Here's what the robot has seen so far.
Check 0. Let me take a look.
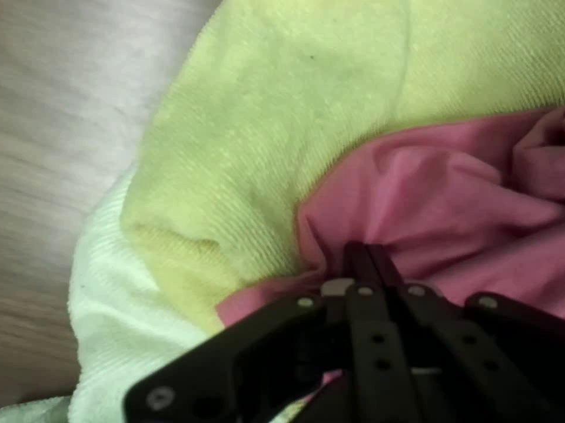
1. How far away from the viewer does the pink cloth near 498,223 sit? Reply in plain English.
I'd say 17.0 centimetres.
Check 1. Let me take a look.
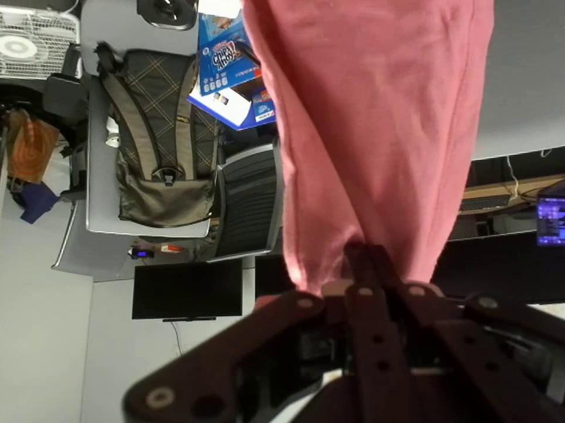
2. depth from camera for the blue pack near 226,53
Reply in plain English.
Approximately 81.6 centimetres.
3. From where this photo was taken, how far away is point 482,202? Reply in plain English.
Depth: 213.7 centimetres.
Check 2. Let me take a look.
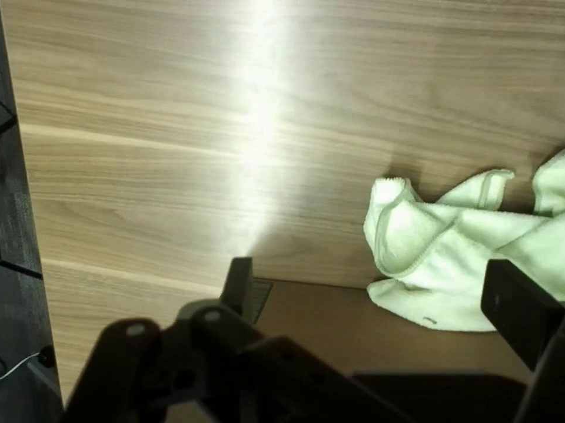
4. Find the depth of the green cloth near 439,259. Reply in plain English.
35.8 centimetres.
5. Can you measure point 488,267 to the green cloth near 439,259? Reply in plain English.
Roughly 21.3 centimetres.
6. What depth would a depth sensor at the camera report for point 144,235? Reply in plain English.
I'd estimate 49.5 centimetres.
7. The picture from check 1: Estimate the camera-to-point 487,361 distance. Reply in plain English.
Its depth is about 8.9 centimetres.
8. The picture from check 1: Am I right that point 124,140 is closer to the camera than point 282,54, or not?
no
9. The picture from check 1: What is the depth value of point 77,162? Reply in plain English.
Its depth is about 216.9 centimetres.
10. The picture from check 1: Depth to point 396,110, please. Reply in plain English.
Roughly 16.5 centimetres.
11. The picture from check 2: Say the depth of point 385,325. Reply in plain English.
Its depth is about 39.9 centimetres.
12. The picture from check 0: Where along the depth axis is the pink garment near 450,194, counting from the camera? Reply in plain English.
Around 16.7 centimetres.
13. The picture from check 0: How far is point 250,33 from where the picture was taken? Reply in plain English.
Roughly 16.7 centimetres from the viewpoint.
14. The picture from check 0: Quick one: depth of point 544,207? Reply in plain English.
16.9 centimetres from the camera.
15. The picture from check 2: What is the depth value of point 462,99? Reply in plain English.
Point 462,99 sits about 37.5 centimetres away.
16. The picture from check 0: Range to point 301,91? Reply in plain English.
Roughly 16.7 centimetres from the viewpoint.
